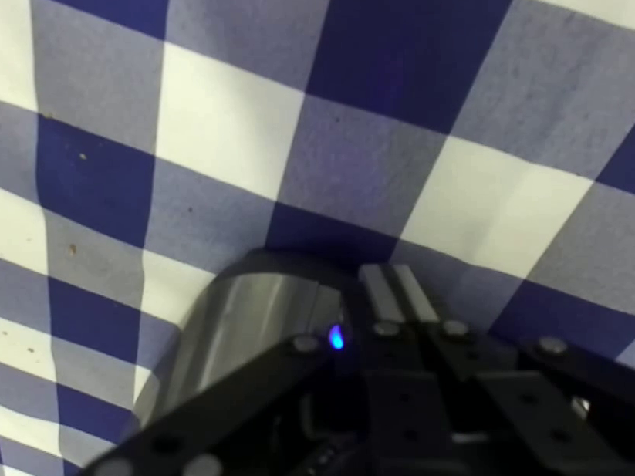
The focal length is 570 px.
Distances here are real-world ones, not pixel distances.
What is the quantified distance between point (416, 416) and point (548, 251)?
0.11 metres

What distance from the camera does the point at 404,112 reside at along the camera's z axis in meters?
0.17

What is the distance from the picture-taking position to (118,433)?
1.018ft

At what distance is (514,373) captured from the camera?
11.0 cm

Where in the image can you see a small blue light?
[336,336]

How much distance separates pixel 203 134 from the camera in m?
0.18

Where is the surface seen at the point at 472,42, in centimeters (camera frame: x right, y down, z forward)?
(4.0, -5.1, 15.2)

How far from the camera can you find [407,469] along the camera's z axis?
8.0cm

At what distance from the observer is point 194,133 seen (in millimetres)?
184

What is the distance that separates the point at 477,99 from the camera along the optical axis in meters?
0.16

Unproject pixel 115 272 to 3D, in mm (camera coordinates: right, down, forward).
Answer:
(-85, 15, 231)

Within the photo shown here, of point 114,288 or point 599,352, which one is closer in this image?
point 599,352

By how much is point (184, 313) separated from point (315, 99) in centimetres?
11.6

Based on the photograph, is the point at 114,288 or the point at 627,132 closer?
the point at 627,132

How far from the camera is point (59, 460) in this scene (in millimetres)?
344

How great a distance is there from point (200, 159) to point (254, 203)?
2.4 centimetres

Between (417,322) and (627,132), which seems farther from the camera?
(627,132)

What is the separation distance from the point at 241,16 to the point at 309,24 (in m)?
0.02
